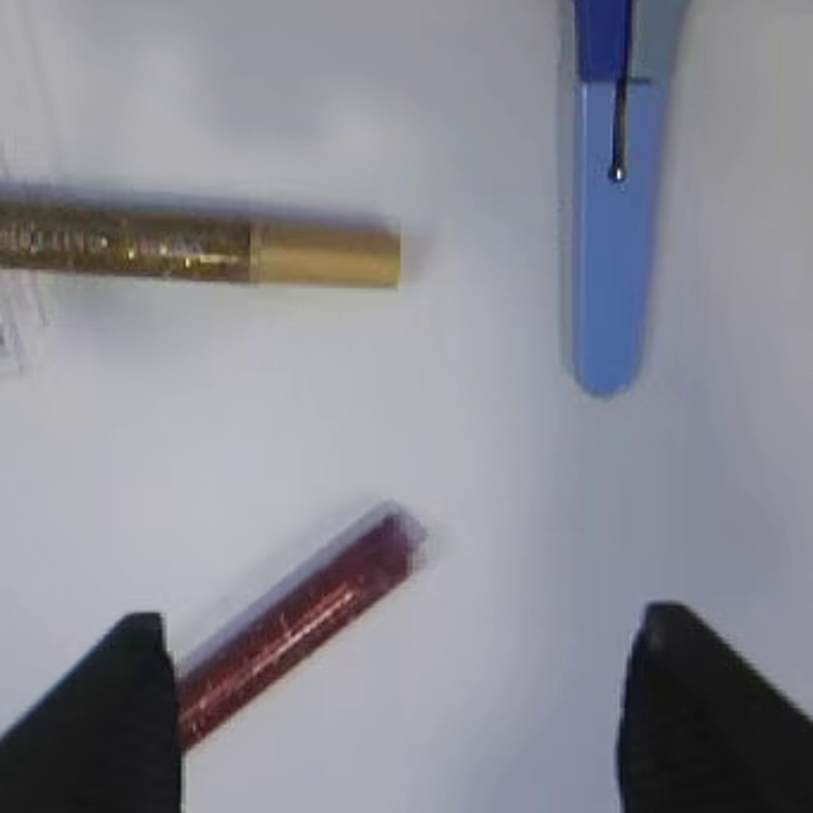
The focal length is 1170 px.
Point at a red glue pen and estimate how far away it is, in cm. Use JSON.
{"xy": [294, 632], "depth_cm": 27.1}
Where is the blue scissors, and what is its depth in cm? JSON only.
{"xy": [611, 106], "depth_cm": 25.3}
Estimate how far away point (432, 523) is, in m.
0.279
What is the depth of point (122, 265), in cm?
25.0
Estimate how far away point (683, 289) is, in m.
0.270
